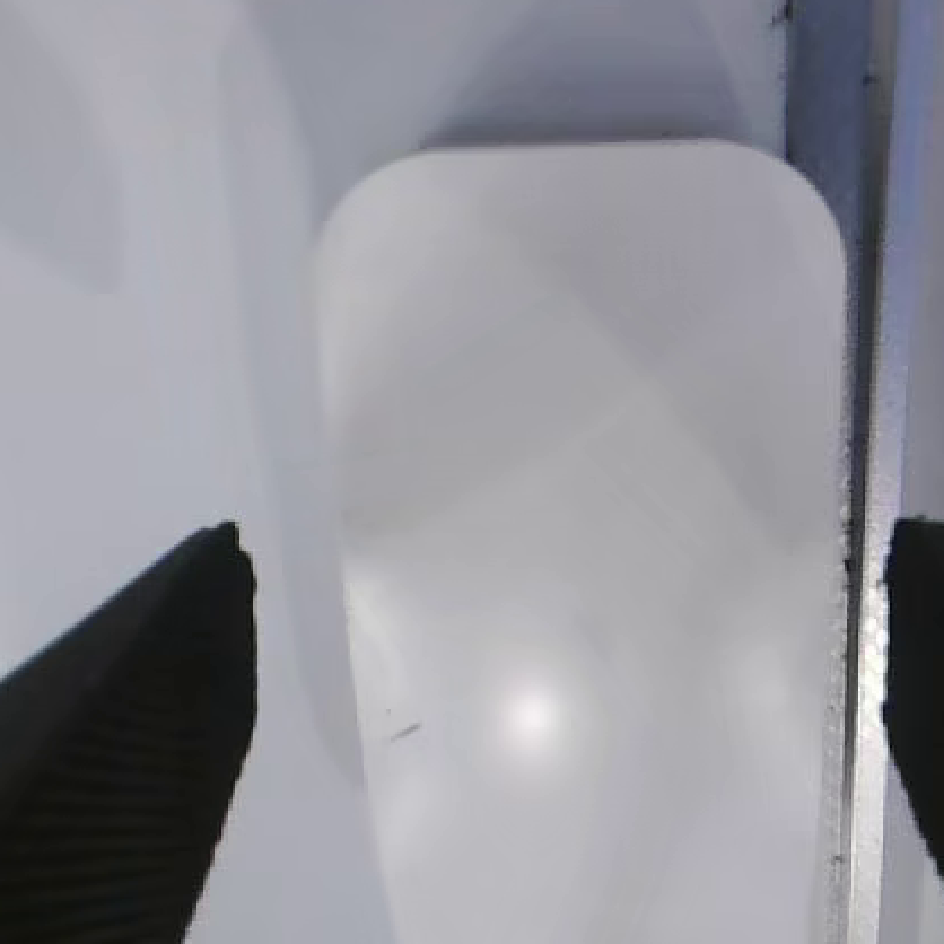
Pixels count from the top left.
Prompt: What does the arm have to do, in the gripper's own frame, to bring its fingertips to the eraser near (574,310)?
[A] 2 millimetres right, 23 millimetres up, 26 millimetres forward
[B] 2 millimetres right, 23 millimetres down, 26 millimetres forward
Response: [A] 2 millimetres right, 23 millimetres up, 26 millimetres forward

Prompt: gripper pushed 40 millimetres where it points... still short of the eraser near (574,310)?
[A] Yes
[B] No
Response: [B] No

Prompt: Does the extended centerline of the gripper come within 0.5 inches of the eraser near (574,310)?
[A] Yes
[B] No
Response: [B] No

